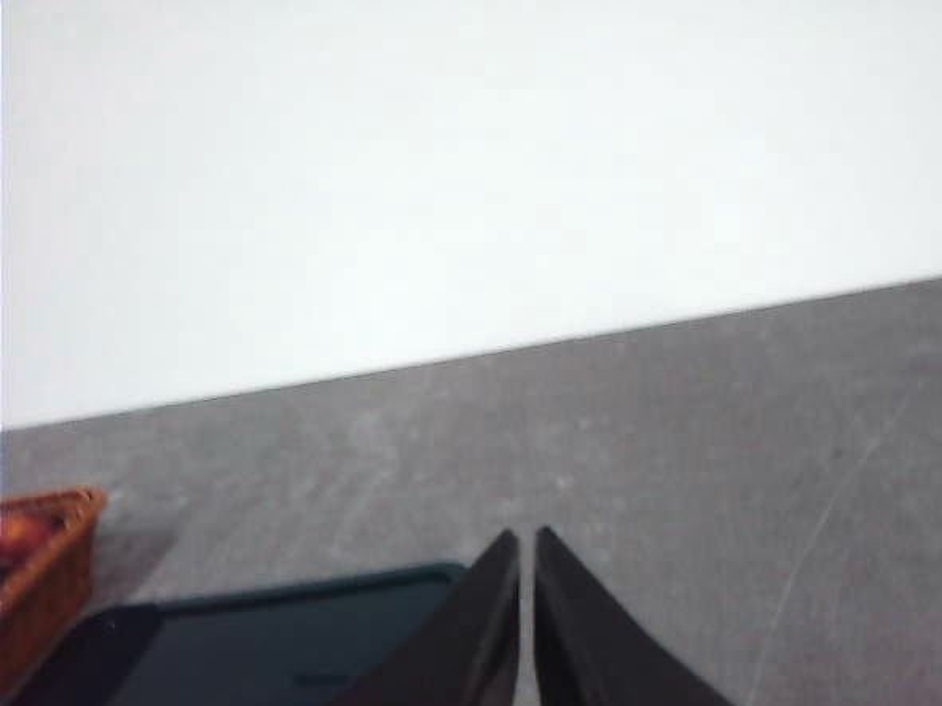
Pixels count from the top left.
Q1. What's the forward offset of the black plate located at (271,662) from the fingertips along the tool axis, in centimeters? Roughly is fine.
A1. 22cm

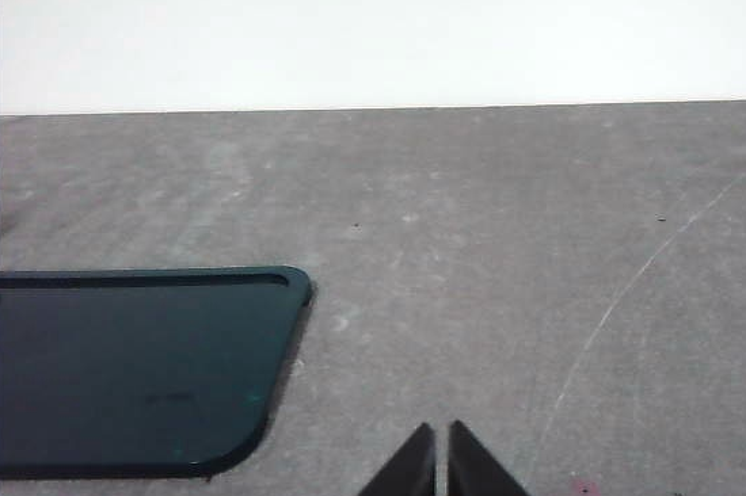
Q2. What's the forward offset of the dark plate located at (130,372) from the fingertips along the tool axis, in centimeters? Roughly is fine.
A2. 18cm

